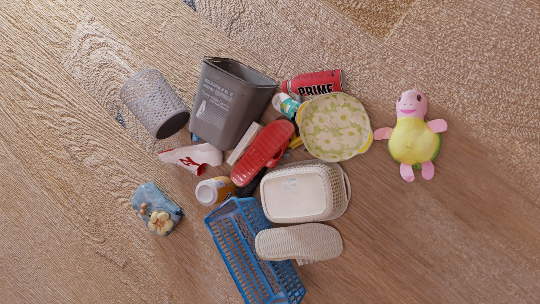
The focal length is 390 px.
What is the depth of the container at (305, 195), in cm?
110.2
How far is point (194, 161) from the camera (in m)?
1.240
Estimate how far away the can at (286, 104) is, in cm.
112.9
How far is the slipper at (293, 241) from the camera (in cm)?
108.2
